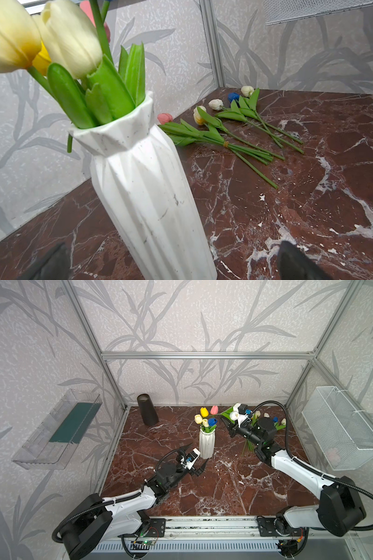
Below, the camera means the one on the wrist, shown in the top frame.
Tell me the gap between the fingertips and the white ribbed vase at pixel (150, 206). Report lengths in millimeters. 81 millimeters
